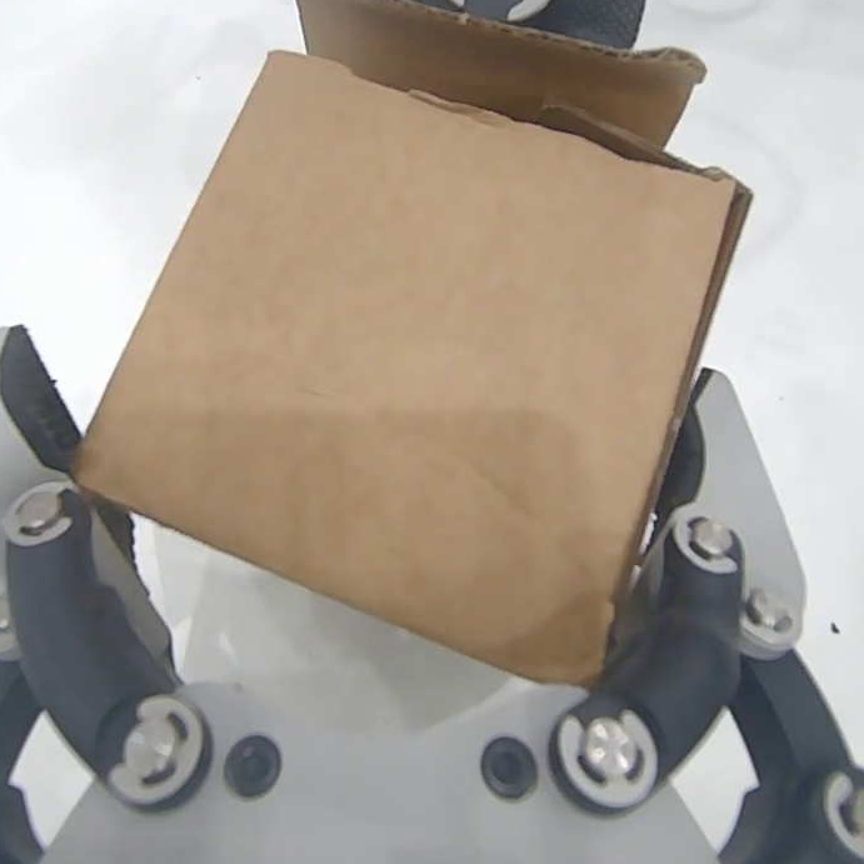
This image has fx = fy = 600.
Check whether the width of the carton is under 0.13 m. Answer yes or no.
Yes.
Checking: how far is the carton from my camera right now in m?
0.095
